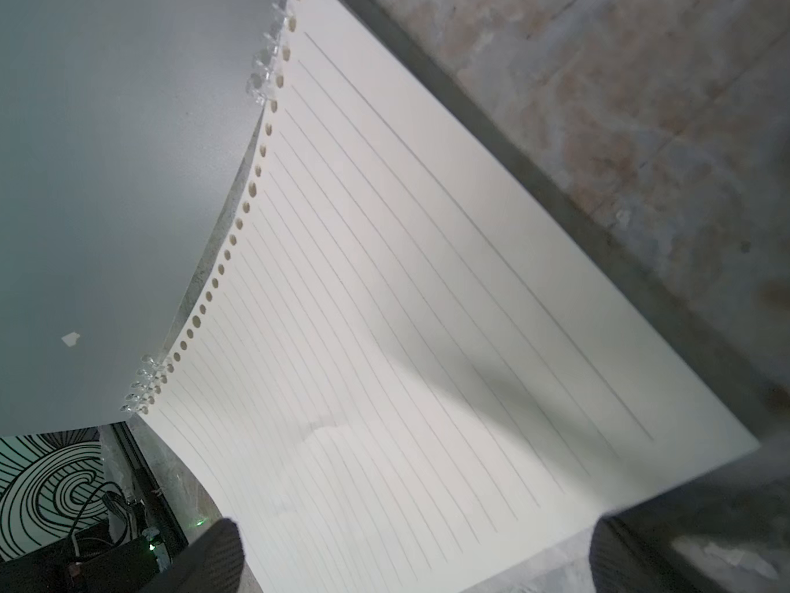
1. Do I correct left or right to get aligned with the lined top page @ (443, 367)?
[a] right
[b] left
a
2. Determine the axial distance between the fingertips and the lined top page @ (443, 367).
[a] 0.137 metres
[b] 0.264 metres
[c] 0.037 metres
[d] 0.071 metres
c
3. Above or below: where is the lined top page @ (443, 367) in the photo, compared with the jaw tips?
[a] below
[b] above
b
